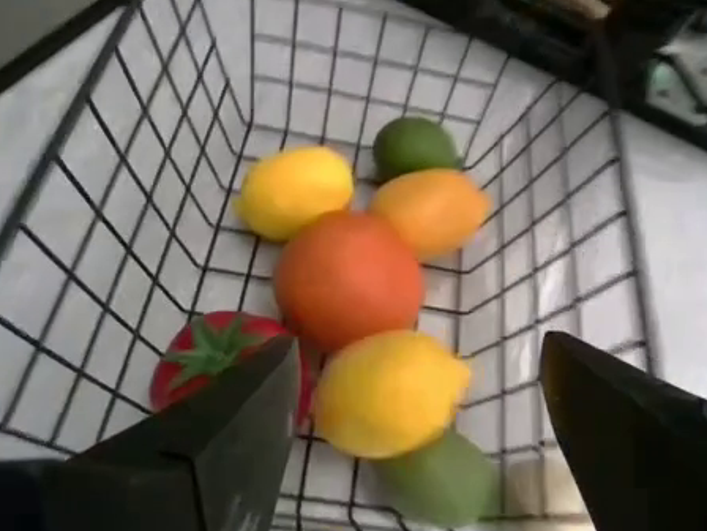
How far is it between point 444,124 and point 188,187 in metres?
0.19

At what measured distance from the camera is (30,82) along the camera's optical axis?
337 millimetres

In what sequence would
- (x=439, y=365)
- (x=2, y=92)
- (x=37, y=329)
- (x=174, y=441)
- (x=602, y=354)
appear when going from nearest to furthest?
(x=174, y=441), (x=602, y=354), (x=439, y=365), (x=37, y=329), (x=2, y=92)

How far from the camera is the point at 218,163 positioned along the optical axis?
1.059ft

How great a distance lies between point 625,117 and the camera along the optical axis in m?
0.41

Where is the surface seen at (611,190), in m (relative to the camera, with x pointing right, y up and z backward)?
(0.190, 0.055, -0.367)

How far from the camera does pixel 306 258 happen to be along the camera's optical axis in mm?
231

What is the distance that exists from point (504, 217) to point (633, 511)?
0.28 metres

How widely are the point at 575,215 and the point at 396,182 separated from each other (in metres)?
0.16

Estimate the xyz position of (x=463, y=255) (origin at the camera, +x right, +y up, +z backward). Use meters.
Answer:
(0.070, 0.006, -0.321)

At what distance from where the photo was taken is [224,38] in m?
0.38

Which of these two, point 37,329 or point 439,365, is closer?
point 439,365

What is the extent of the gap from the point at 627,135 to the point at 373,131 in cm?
20.8

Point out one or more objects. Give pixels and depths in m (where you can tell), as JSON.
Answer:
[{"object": "tomato", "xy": [213, 359]}, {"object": "green fruit", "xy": [439, 473], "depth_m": 0.213}, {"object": "yellow lemon", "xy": [392, 392], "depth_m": 0.192}]

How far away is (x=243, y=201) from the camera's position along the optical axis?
27.7 cm

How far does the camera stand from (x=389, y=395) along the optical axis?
19.1cm

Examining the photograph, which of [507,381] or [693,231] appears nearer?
[507,381]

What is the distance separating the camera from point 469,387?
28.1 centimetres
